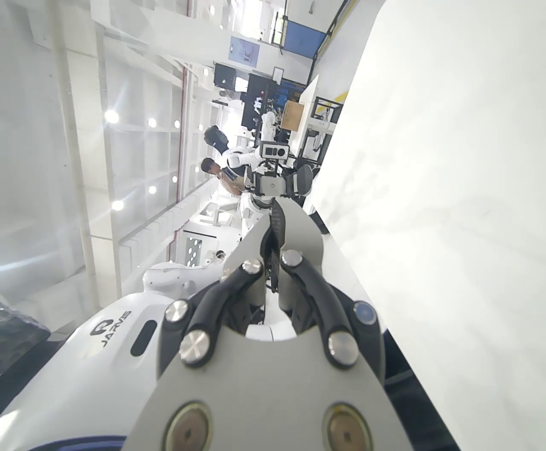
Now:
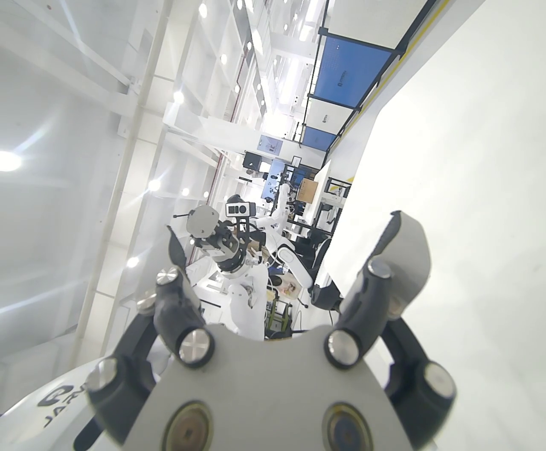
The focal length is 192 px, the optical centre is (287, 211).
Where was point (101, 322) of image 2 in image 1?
[109, 258]
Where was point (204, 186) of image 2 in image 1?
[173, 113]
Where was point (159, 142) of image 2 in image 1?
[99, 52]
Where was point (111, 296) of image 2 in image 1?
[108, 238]
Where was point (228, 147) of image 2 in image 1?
[191, 57]
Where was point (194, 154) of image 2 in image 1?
[149, 69]
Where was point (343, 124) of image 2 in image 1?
[334, 16]
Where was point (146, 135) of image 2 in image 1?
[77, 43]
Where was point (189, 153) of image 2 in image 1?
[141, 68]
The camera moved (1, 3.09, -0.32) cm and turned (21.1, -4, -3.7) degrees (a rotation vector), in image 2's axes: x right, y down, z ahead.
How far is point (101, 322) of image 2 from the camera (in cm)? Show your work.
Match in image 1: (109, 258)
Lens distortion: small
With the camera's turn undone = (109, 258) rotated by (-21.1, 4, 3.7) degrees = (102, 325)
Shift in y = 325 - 322 = 3 px, too small to triangulate
Depth by eye ≈ 295.6 cm
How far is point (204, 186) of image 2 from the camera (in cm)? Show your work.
Match in image 1: (173, 113)
Lens distortion: small
With the camera's turn undone = (173, 113) rotated by (-21.1, 4, 3.7) degrees = (205, 187)
Shift in x = 205 - 204 = 1 px, too small to triangulate
Depth by eye ≈ 476.6 cm
